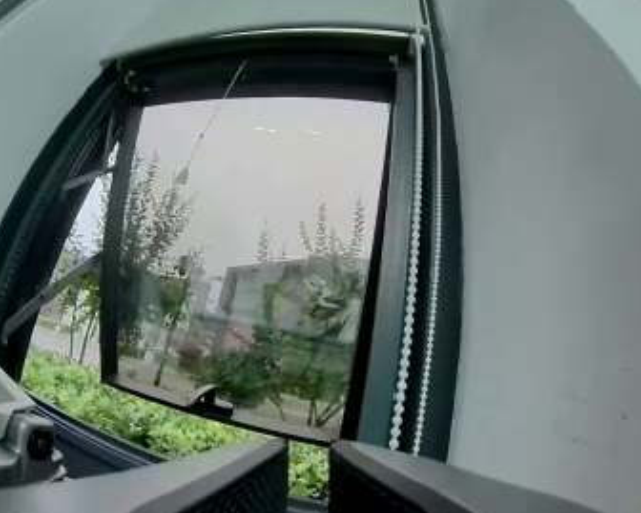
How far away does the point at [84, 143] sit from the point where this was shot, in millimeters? Estimated at 528 millimeters.
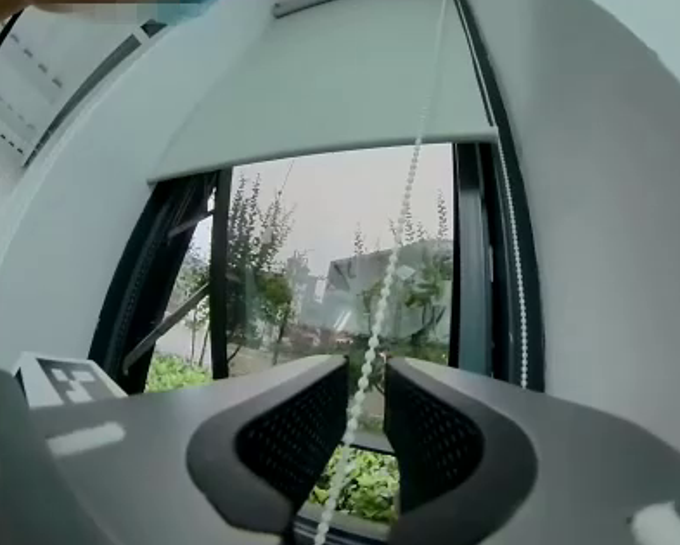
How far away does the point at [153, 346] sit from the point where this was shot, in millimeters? Estimated at 588 millimeters.
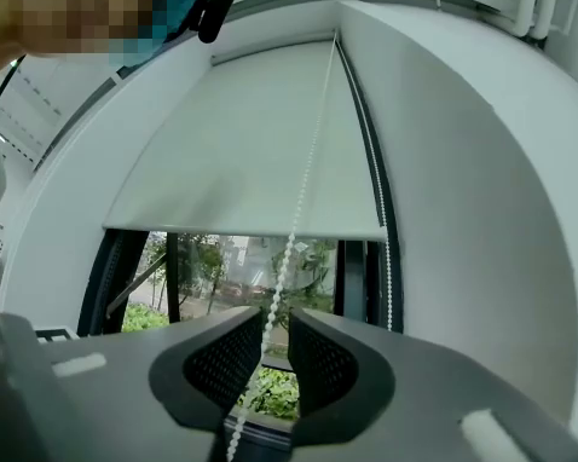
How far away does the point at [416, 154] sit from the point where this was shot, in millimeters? Estimated at 186 millimeters.
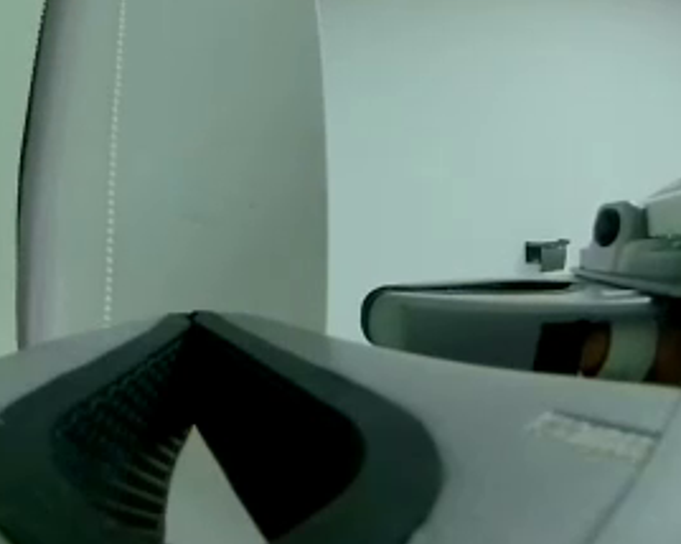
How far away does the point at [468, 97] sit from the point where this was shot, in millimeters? Estimated at 1762 millimeters.
